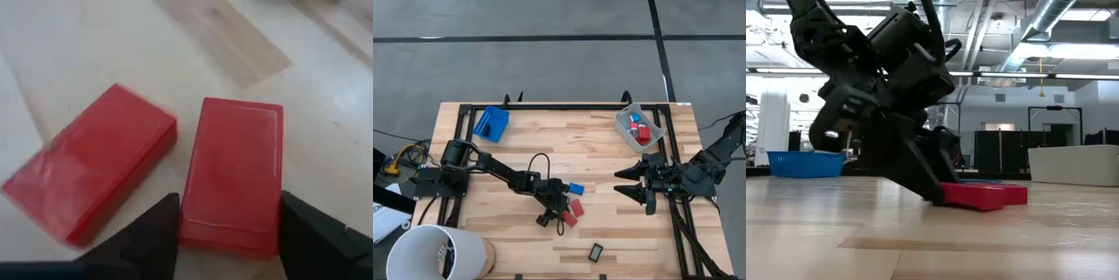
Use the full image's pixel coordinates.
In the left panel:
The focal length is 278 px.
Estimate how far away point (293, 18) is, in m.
0.166
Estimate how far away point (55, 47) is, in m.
0.149
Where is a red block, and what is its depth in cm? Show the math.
Location: (231, 175)
Edge pixels: (227, 253), (242, 101)
Size in the image = √((242 - 227)² + (253 - 101)²) = 153 px
Real size ≈ 5.9 cm
Distance from the camera = focal length × real size / size in the image = 278 × 5.9 / 153 = 10.7 cm
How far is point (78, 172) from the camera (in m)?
0.098
